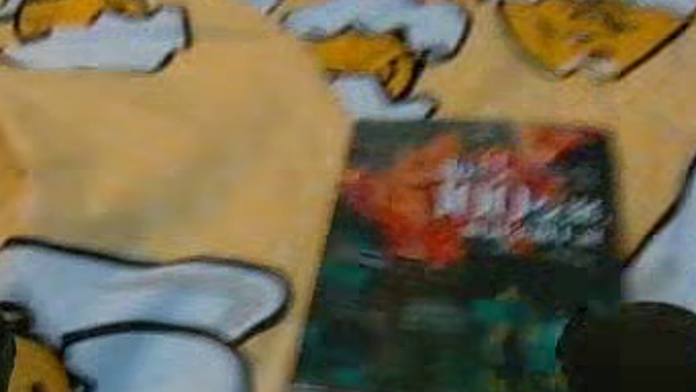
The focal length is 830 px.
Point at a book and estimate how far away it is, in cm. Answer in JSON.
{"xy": [470, 231], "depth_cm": 40.1}
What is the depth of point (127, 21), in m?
0.58
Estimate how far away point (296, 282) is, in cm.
38.7
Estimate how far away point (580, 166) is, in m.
0.42
